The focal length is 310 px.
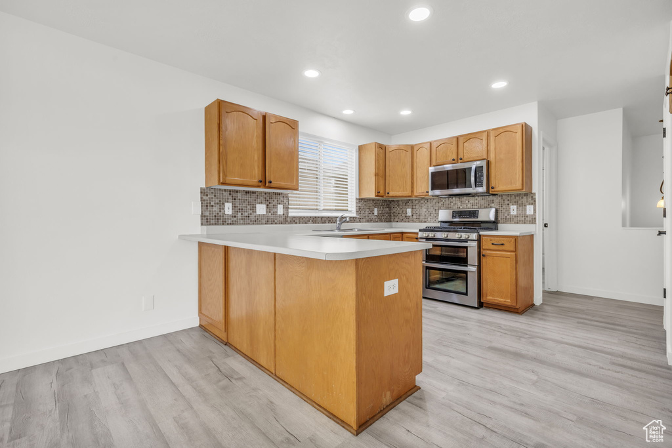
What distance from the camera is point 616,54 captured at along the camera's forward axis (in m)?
2.72

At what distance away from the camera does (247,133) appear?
310 centimetres

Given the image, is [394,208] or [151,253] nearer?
[151,253]

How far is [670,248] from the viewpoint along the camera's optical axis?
2162 mm

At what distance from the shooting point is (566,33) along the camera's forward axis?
94.1 inches

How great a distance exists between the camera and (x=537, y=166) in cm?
390

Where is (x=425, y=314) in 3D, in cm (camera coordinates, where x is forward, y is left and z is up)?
(347, -99, -100)

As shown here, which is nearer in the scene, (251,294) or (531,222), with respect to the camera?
(251,294)

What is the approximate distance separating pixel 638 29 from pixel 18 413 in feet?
15.6

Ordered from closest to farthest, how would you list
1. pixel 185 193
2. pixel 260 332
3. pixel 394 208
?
pixel 260 332 → pixel 185 193 → pixel 394 208

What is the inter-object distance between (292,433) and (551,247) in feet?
14.8

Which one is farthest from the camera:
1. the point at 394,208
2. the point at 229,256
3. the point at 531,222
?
the point at 394,208

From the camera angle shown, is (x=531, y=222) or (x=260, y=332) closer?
(x=260, y=332)

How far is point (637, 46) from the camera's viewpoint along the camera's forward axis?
2588mm

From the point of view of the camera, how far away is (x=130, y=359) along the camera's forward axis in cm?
236

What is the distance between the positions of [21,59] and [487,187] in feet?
15.0

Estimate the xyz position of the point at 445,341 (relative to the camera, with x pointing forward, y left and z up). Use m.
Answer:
(2.68, -0.93, -1.00)

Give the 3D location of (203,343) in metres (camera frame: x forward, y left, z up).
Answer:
(2.66, 1.12, -1.01)

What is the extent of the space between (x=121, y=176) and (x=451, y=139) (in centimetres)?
386

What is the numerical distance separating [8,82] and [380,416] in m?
3.26

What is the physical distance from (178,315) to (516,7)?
3.67 meters

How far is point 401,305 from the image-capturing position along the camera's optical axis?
1.79m

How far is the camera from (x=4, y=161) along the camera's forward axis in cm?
218
